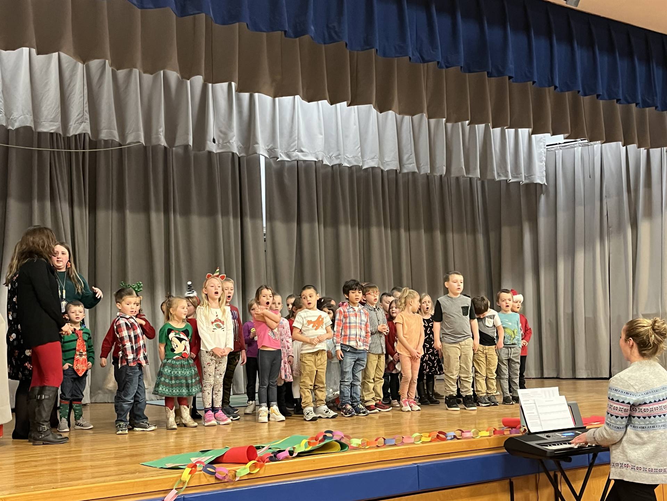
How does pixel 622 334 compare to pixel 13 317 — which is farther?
pixel 13 317

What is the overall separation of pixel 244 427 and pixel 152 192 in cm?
379

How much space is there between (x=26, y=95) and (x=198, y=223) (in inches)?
98.4

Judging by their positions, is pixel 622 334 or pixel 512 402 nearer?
pixel 622 334

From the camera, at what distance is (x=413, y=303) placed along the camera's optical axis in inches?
240

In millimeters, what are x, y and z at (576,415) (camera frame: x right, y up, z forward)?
(1445, -980, 4016)

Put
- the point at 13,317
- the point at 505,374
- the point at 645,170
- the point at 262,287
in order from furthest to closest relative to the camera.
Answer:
the point at 645,170 → the point at 505,374 → the point at 262,287 → the point at 13,317

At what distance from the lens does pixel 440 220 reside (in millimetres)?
10320

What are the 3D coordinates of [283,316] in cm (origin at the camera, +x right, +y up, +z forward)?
(-65, -85, 876)

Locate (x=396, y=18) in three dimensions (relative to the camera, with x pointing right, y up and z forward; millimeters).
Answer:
(453, 1661, 4852)

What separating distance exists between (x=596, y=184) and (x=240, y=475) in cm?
794

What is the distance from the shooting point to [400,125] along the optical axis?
8.88 m

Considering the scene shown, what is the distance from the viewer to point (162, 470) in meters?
3.32

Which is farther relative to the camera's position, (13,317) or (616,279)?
(616,279)

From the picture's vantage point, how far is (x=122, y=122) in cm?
703

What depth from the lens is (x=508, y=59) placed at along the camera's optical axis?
17.3 ft

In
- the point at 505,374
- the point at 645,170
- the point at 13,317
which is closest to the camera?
the point at 13,317

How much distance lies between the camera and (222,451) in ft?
11.2

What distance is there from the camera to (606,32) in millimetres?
5879

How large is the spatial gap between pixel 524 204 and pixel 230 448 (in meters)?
7.96

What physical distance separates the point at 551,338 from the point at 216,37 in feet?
22.3

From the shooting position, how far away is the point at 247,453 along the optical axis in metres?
3.30

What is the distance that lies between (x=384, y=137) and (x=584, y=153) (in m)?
3.14
